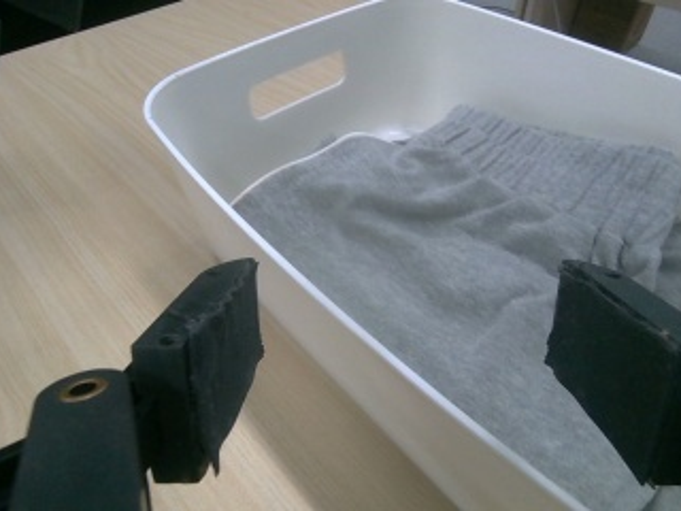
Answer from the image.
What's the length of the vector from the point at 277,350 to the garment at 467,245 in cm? 11.1 cm
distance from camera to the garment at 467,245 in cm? 24.1 cm
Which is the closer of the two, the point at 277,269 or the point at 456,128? The point at 277,269
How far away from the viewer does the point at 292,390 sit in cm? 21.7 cm
